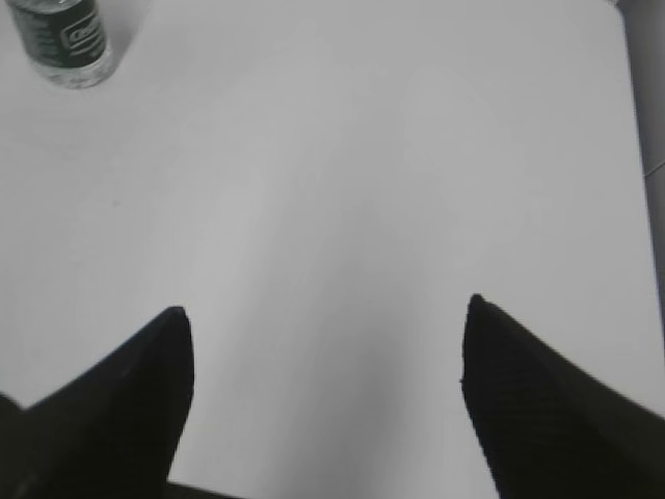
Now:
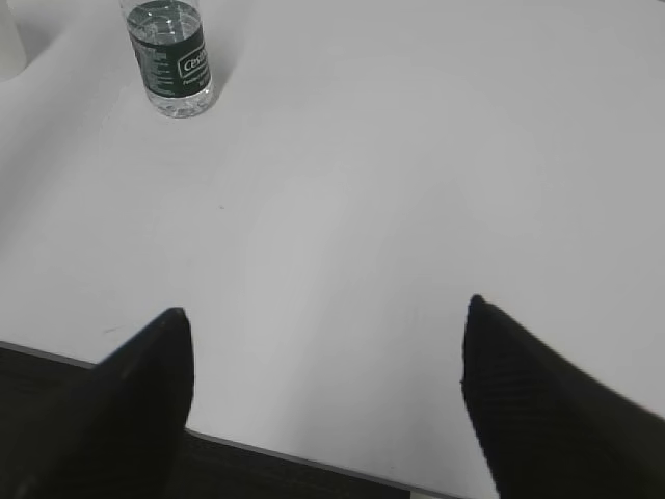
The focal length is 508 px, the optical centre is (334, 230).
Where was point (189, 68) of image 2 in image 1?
[77, 38]
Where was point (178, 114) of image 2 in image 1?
[68, 85]
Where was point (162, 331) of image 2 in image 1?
on the gripper
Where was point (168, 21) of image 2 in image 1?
out of view
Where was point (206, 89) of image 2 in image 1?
[100, 60]
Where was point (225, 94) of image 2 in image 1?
[126, 62]
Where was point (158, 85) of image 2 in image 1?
[41, 54]
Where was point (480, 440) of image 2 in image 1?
on the gripper
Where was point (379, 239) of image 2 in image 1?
[287, 250]
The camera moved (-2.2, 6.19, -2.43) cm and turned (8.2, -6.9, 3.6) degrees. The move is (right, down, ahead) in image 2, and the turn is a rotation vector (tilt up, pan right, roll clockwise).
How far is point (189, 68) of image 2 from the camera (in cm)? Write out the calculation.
Match in image 1: (77, 38)
Lens distortion: small
Without the rotation = (77, 38) rotated by (-8.2, 6.9, -3.6) degrees = (150, 138)
Disparity in y = 138 - 68 = 70 px
Pixels from centre = 138 - 230 = -92 px
Depth = (focal length * move down - pixels from centre * move ahead) / disparity = (508 * 6.19 - (-92) * (-2.43)) / 70 = (3144.52 - 223.56) / 70 = 2920.96 / 70 = 41.7 cm
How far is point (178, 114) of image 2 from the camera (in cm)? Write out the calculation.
Match in image 1: (68, 85)
Lens distortion: small
Without the rotation = (68, 85) rotated by (-8.2, 6.9, -3.6) degrees = (142, 180)
Disparity in y = 180 - 114 = 66 px
Pixels from centre = 180 - 230 = -50 px
Depth = (focal length * move down - pixels from centre * move ahead) / disparity = (508 * 6.19 - (-50) * (-2.43)) / 66 = (3144.52 - 121.5) / 66 = 3023.02 / 66 = 45.8 cm
